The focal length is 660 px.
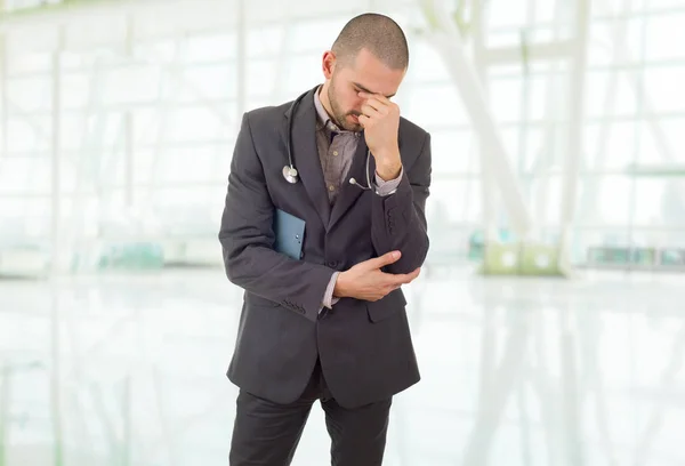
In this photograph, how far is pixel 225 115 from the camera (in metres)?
16.3

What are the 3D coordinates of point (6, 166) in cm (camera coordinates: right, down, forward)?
(-728, -145, 1430)

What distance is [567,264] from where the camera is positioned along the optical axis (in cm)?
1237

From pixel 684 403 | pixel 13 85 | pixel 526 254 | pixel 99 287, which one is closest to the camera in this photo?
pixel 684 403

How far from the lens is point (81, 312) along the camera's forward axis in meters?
7.40

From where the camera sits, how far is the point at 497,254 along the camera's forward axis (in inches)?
510

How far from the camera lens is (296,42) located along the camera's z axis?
15648 mm

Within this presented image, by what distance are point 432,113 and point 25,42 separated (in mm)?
8720

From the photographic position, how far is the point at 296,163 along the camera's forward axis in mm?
1311

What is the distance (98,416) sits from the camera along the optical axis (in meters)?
3.33

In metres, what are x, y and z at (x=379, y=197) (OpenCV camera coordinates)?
(0.07, -0.07, 1.21)

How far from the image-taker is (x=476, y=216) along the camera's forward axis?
14.7 m

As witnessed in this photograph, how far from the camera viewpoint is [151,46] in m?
16.4

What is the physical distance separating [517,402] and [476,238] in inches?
461

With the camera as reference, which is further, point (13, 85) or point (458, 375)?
point (13, 85)

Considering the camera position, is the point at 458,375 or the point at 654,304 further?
the point at 654,304

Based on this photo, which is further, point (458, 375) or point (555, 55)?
point (555, 55)

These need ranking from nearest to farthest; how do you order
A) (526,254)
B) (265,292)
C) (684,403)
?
1. (265,292)
2. (684,403)
3. (526,254)

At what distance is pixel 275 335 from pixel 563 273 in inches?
470

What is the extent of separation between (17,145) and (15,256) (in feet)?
11.3

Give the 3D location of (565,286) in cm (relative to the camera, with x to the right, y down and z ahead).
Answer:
(368, 87, 1089)

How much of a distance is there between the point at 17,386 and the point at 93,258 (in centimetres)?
1170

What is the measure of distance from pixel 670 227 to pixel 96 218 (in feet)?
42.8
